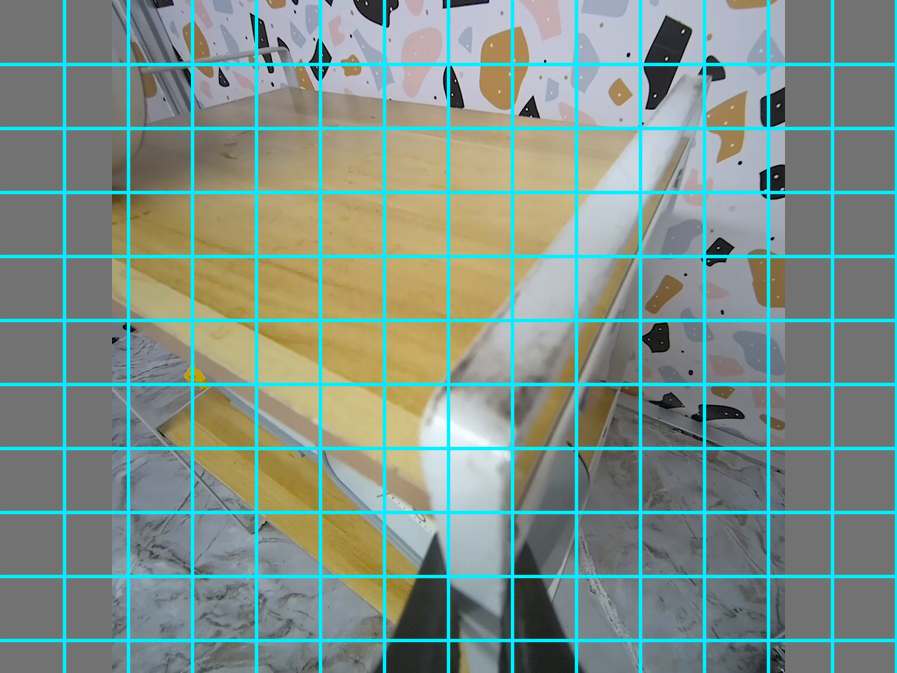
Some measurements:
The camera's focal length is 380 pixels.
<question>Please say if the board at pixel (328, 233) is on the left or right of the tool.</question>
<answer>Left, no doubt.</answer>
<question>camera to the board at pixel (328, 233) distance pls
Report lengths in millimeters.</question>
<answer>The board at pixel (328, 233) sits about 126 millimeters away.</answer>
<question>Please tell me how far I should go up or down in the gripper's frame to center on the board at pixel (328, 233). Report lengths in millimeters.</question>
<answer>About 60 millimeters up.</answer>
